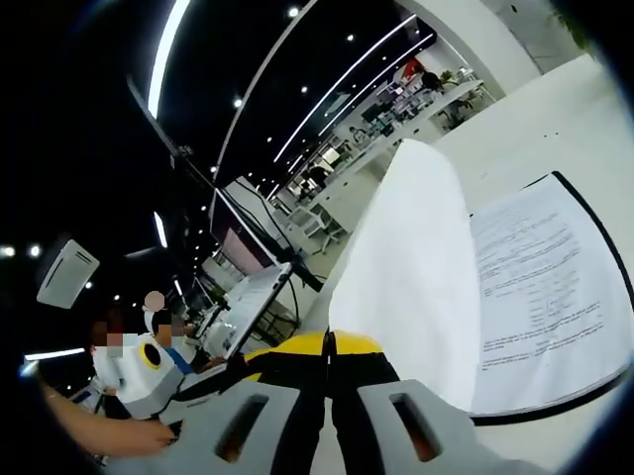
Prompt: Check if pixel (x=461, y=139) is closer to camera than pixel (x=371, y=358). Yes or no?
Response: No.

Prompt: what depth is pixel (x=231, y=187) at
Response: Around 431.6 cm.

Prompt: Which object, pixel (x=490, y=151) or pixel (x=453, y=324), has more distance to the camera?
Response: Pixel (x=490, y=151).

